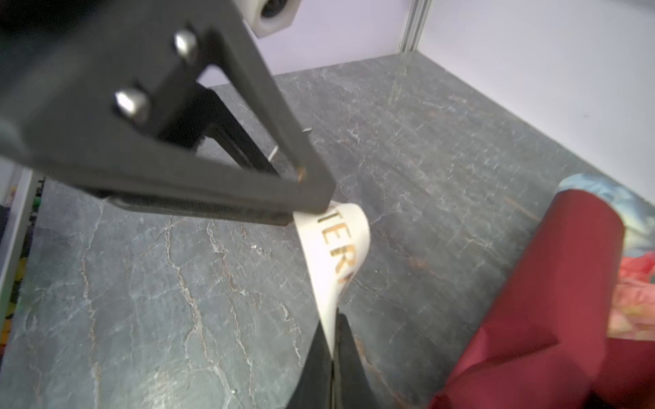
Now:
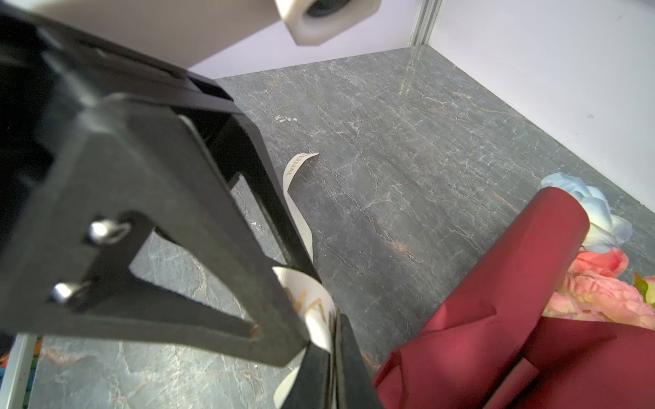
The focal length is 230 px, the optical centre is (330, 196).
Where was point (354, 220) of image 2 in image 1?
hidden
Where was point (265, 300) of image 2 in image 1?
moved
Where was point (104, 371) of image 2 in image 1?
out of view
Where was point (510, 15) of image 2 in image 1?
[499, 20]
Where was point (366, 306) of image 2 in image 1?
[390, 334]
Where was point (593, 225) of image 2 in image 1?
[627, 228]
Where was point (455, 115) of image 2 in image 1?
[454, 118]
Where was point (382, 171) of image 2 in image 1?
[389, 180]
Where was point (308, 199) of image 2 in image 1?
hidden
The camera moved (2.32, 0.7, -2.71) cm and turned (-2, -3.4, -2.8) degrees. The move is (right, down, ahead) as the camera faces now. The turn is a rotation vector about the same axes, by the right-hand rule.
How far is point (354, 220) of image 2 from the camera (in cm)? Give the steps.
In image 1: hidden, so can't triangulate
Estimated depth ≈ 28.4 cm
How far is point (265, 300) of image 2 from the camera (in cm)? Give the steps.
In image 1: it moved, so can't triangulate
Estimated depth ≈ 6.8 cm
